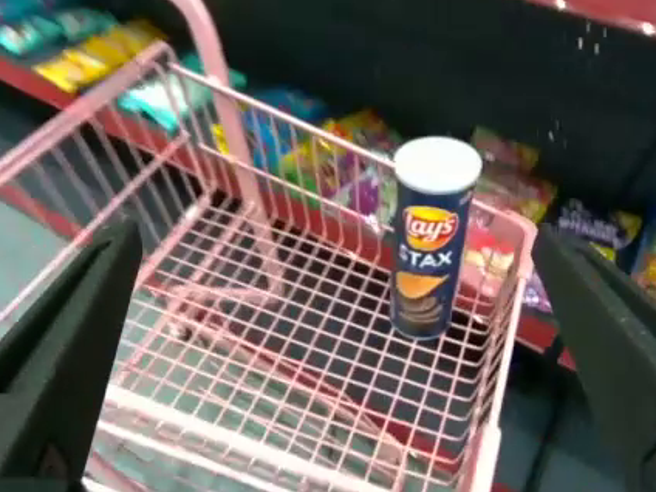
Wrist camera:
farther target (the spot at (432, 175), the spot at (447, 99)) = spot at (447, 99)
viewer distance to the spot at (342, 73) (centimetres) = 93
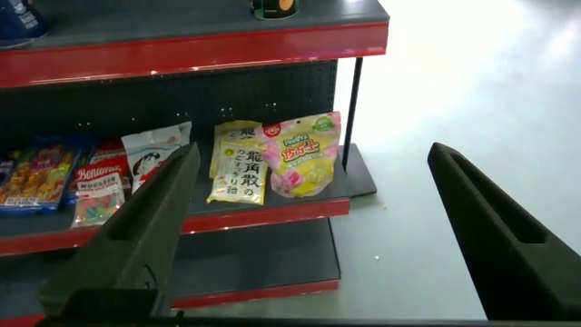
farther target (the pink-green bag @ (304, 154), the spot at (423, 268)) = spot at (423, 268)
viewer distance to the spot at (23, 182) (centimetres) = 71
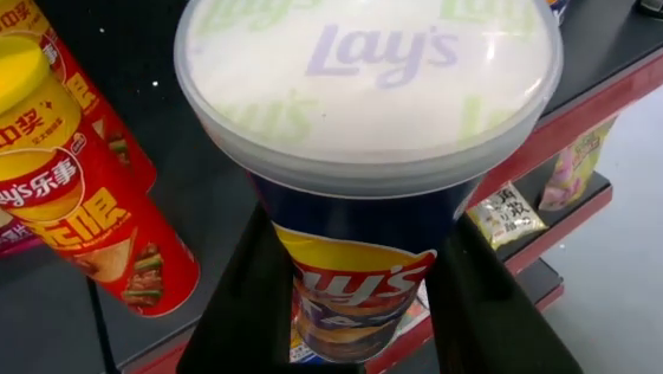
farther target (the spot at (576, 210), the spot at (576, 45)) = spot at (576, 210)
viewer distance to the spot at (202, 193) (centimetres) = 37
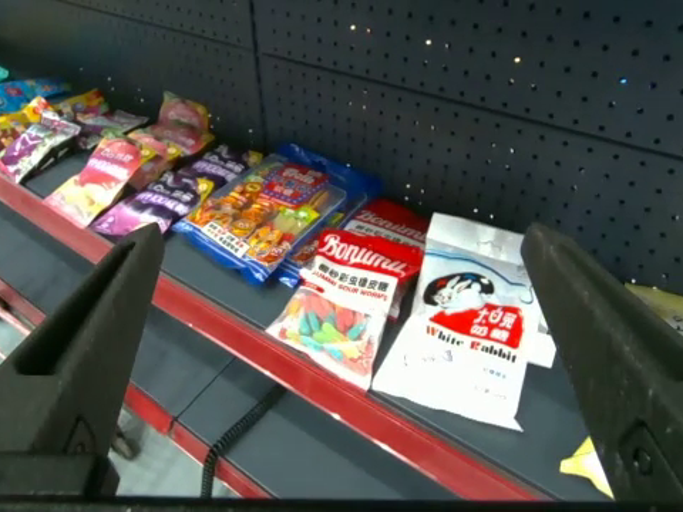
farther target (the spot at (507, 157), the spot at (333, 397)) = spot at (507, 157)
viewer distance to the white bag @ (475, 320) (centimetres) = 48
